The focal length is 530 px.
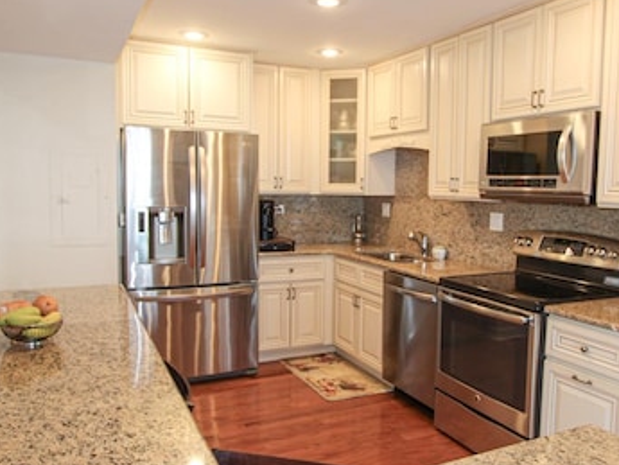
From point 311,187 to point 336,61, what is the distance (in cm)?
100

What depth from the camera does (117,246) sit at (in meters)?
3.34

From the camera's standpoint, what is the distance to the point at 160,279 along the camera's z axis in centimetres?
353

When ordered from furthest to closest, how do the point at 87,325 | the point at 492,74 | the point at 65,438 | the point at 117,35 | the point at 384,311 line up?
1. the point at 384,311
2. the point at 492,74
3. the point at 117,35
4. the point at 87,325
5. the point at 65,438

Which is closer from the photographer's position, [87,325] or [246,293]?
[87,325]

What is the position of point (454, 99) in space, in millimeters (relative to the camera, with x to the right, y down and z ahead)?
(894, -811, 3193)

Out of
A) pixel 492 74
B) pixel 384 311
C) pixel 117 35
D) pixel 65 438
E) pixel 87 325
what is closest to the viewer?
pixel 65 438

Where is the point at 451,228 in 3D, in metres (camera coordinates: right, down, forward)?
(1.01, -0.03, 3.69)

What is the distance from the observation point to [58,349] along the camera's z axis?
161 centimetres

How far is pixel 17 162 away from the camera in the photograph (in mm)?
2985

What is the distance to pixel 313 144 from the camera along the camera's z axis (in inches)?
169

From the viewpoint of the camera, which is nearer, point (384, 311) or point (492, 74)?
point (492, 74)

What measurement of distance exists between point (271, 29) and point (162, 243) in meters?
1.53

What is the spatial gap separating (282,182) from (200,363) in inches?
59.5

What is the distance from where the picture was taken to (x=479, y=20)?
2.94 m

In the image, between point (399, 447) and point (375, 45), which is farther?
point (375, 45)

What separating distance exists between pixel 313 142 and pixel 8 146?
84.6 inches

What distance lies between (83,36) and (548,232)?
2.56 m

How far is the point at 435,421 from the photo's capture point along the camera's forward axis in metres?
2.99

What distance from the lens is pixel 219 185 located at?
3.64 m

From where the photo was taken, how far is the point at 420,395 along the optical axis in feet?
10.4

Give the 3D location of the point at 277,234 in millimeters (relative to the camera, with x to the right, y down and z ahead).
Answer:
(-266, 15, 4541)

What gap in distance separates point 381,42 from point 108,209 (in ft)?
6.67
